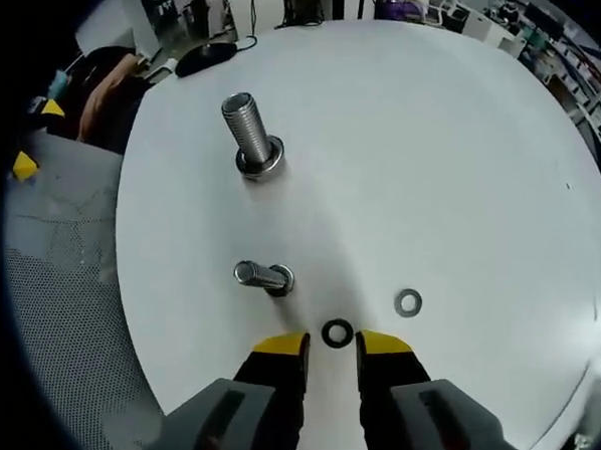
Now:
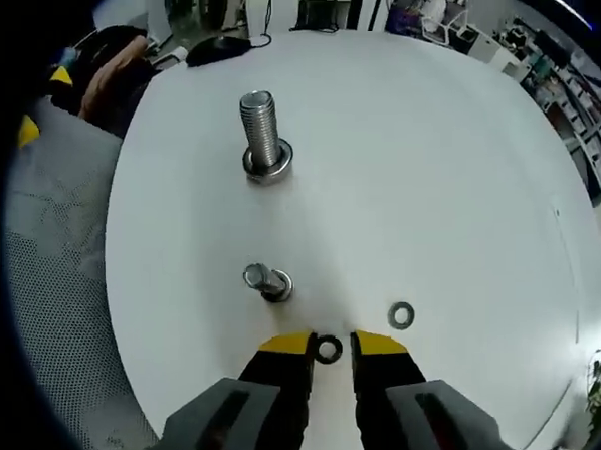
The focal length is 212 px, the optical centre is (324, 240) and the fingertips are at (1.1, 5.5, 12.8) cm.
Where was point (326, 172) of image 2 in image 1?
[320, 163]
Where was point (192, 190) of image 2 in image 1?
[189, 194]
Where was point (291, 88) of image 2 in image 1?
[281, 84]
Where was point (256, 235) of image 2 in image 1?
[255, 232]
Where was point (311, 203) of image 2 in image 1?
[307, 196]
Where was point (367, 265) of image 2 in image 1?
[369, 254]
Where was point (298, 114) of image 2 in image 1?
[289, 109]
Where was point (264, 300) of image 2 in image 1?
[268, 295]
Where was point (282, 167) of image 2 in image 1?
[275, 162]
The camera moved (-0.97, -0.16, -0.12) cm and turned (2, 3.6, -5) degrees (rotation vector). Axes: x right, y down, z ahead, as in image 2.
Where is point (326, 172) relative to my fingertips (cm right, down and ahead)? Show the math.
Match in image 1: (320, 163)
Lens distortion: small
Corrected for the turn = (320, 163) rotated by (-2, -3.6, 5) degrees = (313, 170)
Disparity in x = 313 − 326 = -13 px
Pixels from centre = 313 − 324 = -11 px
Depth = (focal length × move right − pixels from centre × move ahead) / disparity = (212 × (-0.97) − (-11) × (-0.12)) / (-13) = (-205.64 − 1.32) / (-13) = -206.96 / (-13) = 15.9 cm
Right of the camera ≈ 0.1 cm
Down from the camera ≈ -5.3 cm
Offset = (right, down, depth) − fingertips = (0.1, -5.3, 15.9) − (1.1, 5.5, 12.8) = (-1.0, -10.8, 3.1) cm
Between the fingers? no
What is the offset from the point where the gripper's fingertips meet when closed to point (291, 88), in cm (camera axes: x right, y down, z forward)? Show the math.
Match in image 1: (281, 84)
Lens distortion: too large to triangulate
Depth ≈ 19.4 cm
Right of the camera ≈ -3.7 cm
Down from the camera ≈ -17.2 cm
Offset = (right, down, depth) − fingertips = (-3.7, -17.2, 19.4) − (1.1, 5.5, 12.8) = (-4.8, -22.7, 6.6) cm
Between the fingers? no
